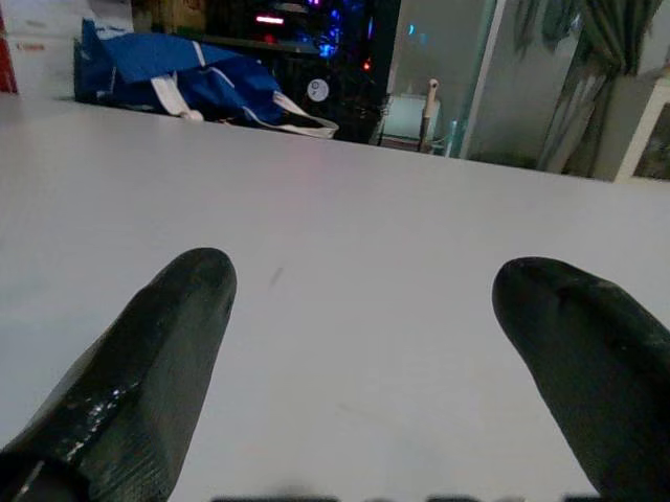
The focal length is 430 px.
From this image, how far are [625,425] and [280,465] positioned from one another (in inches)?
4.45

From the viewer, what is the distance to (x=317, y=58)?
0.934m

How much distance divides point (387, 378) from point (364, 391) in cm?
1.4

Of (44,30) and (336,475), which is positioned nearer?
(336,475)

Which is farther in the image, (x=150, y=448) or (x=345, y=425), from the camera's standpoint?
(x=345, y=425)

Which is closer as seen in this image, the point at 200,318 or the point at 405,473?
the point at 200,318

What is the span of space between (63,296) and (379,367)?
0.529ft

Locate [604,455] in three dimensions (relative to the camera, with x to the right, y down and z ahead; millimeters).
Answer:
(46, 36, 72)

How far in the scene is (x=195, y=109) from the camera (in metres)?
0.792

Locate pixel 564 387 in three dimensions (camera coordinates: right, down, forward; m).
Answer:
(0.045, 0.028, 0.082)

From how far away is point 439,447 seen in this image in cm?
15.9

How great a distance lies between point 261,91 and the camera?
82.9cm

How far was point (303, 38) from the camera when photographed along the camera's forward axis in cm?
111.6

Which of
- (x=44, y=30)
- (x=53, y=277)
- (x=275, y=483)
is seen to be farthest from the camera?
(x=44, y=30)

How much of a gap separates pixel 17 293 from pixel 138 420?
200 mm

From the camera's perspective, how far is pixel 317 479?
0.143 metres

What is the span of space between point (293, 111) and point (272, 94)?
0.057 m

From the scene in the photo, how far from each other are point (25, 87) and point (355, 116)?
0.631 meters

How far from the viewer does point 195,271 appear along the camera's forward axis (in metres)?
0.084

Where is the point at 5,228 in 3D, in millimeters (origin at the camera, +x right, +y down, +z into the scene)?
(-208, -10, 267)

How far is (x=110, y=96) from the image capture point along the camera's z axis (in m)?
0.794

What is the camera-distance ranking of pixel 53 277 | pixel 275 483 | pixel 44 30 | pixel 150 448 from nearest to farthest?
1. pixel 150 448
2. pixel 275 483
3. pixel 53 277
4. pixel 44 30

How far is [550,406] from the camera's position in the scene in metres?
0.088
